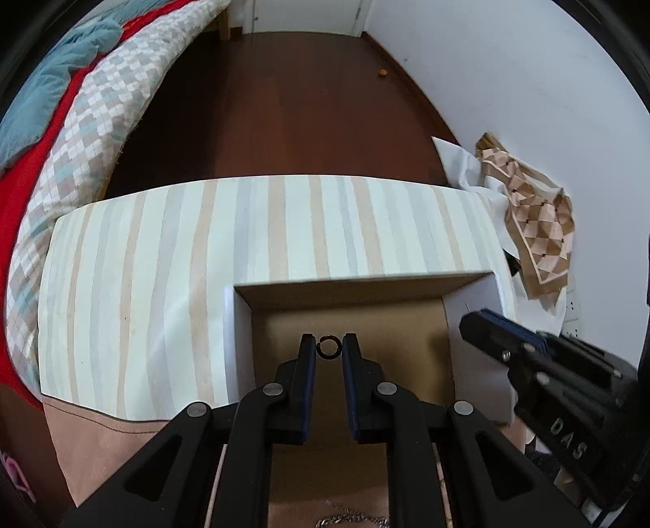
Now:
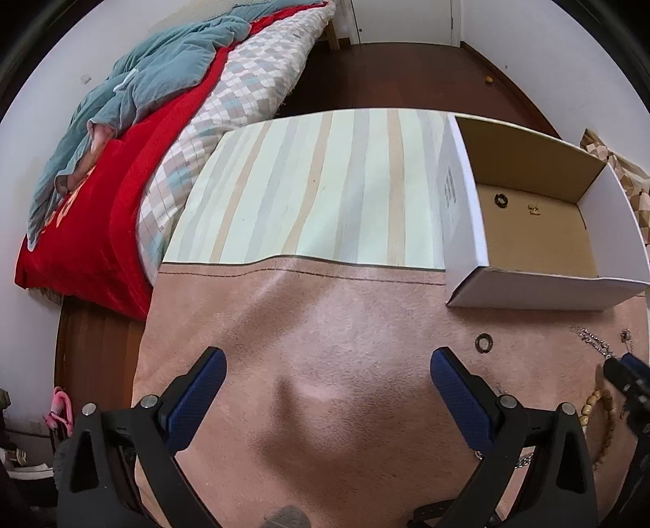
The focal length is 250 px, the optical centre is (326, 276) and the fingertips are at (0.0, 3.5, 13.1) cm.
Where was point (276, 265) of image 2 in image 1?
[117, 427]
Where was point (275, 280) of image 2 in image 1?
[122, 437]
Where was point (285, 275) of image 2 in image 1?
[126, 436]
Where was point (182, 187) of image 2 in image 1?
[30, 309]
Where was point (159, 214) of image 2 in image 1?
[22, 345]
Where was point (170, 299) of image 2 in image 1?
[62, 430]
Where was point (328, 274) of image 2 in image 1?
[158, 430]
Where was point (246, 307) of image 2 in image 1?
[113, 455]
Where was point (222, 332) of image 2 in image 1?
[106, 470]
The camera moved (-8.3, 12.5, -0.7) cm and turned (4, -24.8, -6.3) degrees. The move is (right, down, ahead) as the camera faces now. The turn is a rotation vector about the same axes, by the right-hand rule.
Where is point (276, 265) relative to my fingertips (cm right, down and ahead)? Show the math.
In image 1: (117, 427)
Lens distortion: too large to triangulate
Estimated depth ≈ 18.7 cm
Right of the camera ≈ -3.9 cm
Down from the camera ≈ -0.8 cm
Offset = (right, down, depth) - fingertips = (-3.9, -0.8, 18.7) - (0.0, 3.5, 13.1) = (-3.9, -4.3, 5.6) cm
Would closing now pinch that exact spot? no
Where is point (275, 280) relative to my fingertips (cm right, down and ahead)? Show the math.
In image 1: (122, 437)
Lens distortion: too large to triangulate
Estimated depth ≈ 18.3 cm
Right of the camera = (x - centre x) * depth / focal length = (275 - 326) * 18.3 / 250 = -3.7 cm
Down from the camera = (y - centre y) * depth / focal length = (280 - 276) * 18.3 / 250 = 0.3 cm
Offset = (right, down, depth) - fingertips = (-3.7, 0.3, 18.3) - (0.0, 3.5, 13.1) = (-3.7, -3.2, 5.2) cm
Would closing now pinch that exact spot? no
